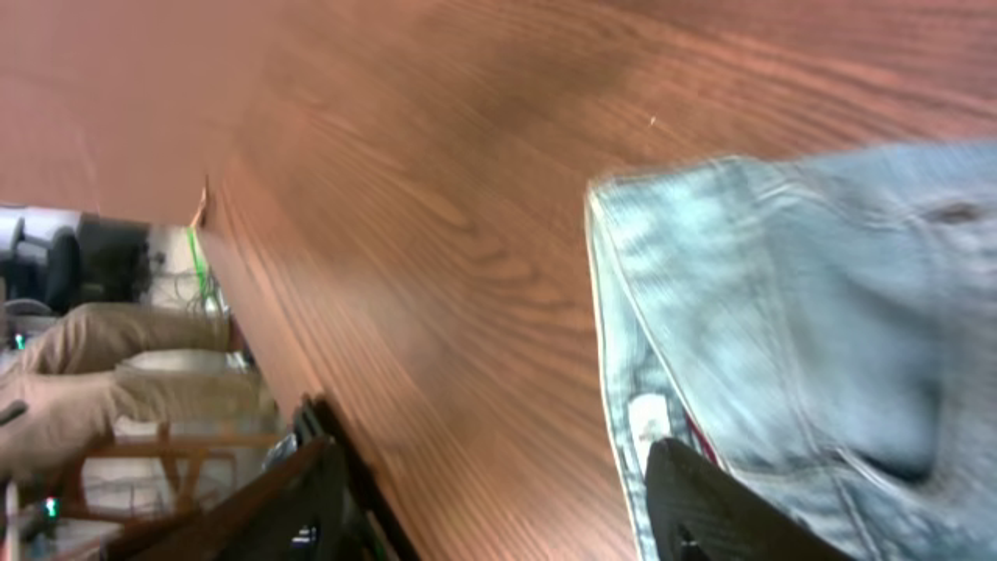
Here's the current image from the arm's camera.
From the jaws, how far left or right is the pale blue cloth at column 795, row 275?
right by 13.1cm
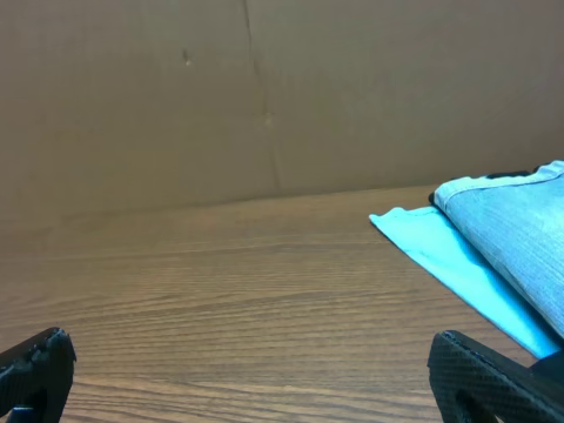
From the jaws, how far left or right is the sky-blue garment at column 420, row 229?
right by 20.5cm
